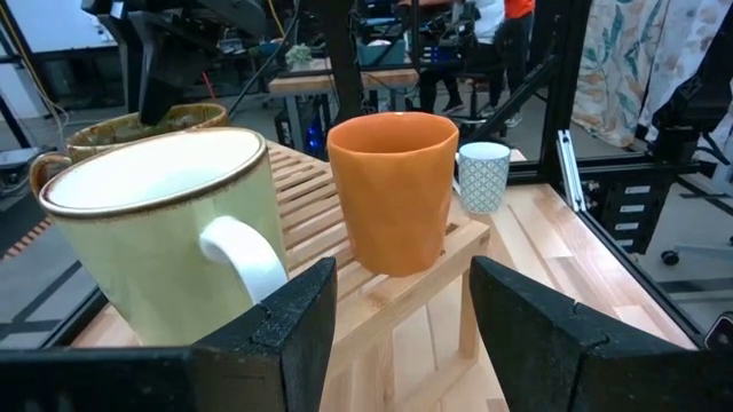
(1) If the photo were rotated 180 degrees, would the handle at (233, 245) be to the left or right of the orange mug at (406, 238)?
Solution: Right.
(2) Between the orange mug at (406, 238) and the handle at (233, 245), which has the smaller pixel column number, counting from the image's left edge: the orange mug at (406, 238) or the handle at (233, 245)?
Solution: The handle.
